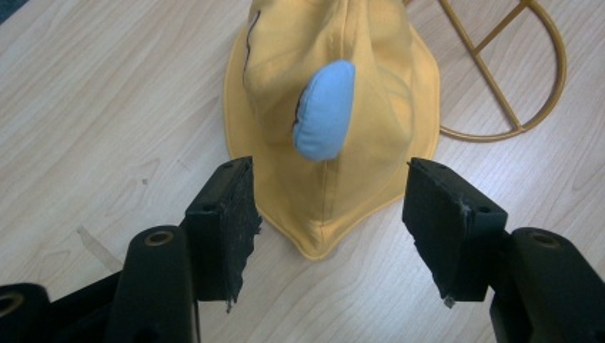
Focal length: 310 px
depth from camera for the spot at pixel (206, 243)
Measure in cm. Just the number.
7.3
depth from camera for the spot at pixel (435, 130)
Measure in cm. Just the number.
25.4
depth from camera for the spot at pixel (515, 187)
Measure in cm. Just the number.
25.4
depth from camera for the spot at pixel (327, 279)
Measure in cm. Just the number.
24.2
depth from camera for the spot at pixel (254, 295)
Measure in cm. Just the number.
24.0
